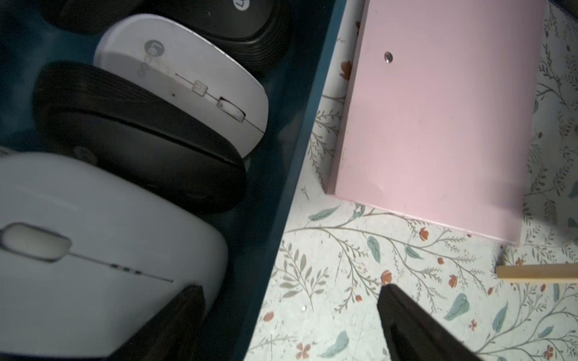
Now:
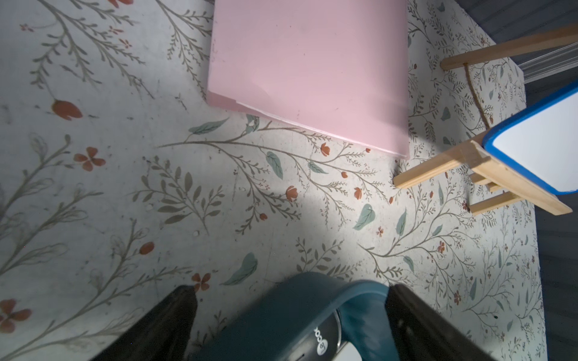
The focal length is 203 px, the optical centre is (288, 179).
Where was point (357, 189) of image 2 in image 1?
[452, 277]
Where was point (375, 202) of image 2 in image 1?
[471, 291]
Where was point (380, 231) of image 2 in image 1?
[473, 324]
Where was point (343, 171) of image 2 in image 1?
[440, 256]
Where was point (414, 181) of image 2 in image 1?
[526, 281]
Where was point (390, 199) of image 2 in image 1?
[489, 289]
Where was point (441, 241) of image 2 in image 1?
[549, 345]
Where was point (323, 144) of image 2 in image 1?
[423, 229]
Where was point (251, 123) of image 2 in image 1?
[358, 209]
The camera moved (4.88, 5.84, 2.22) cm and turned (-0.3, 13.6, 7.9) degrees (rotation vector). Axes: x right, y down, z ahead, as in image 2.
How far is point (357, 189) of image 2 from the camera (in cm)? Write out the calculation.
Same point in image 1: (452, 277)
Lens distortion: small, but non-square pixels can throw off triangulation
Depth ≈ 20.6 cm
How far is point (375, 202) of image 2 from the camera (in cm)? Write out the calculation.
Same point in image 1: (471, 291)
Lens distortion: small, but non-square pixels can throw off triangulation
Depth ≈ 21.7 cm
